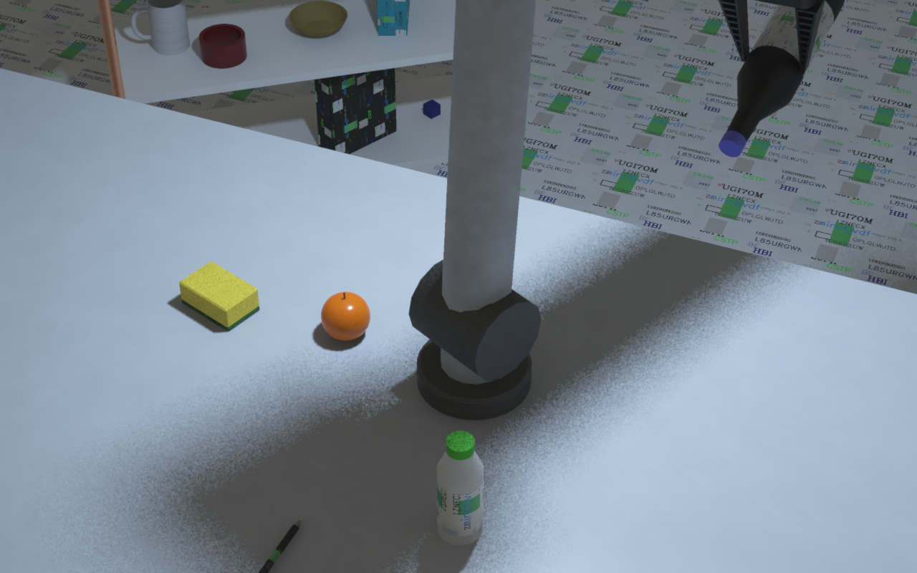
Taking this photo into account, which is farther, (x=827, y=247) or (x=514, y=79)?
(x=827, y=247)

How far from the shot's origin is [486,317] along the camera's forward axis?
68.17 inches

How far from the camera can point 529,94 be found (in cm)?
347.5

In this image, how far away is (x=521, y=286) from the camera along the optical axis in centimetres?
200.4

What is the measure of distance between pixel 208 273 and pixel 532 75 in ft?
5.602

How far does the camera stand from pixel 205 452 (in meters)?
1.778

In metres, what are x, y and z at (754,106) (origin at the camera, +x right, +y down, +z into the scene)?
(0.373, -0.227, 1.943)

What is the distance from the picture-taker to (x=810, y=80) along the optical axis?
11.545 ft

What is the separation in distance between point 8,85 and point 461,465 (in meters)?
1.139

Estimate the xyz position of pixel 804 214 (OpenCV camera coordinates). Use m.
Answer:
(0.704, -0.146, 3.139)

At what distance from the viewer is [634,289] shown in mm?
2000

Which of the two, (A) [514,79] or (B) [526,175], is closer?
(A) [514,79]

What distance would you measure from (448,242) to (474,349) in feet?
0.413

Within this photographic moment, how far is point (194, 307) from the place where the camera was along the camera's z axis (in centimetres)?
196.2

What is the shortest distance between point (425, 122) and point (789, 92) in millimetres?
1485

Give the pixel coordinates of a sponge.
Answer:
(219,296)

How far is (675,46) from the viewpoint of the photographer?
3631 mm

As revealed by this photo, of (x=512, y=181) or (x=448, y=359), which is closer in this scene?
(x=512, y=181)
